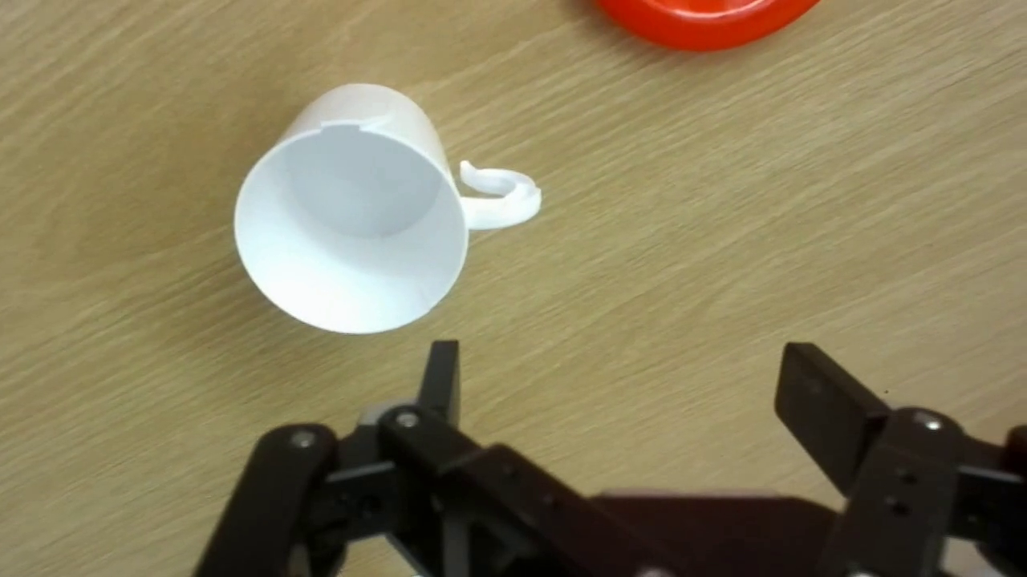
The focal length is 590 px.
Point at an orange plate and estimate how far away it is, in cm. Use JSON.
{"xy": [690, 25], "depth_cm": 24.3}
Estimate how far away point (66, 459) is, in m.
0.316
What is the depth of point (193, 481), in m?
0.337
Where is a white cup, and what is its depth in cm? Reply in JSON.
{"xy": [355, 215], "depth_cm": 25.9}
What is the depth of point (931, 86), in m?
0.282
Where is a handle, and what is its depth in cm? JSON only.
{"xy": [490, 213], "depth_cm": 20.1}
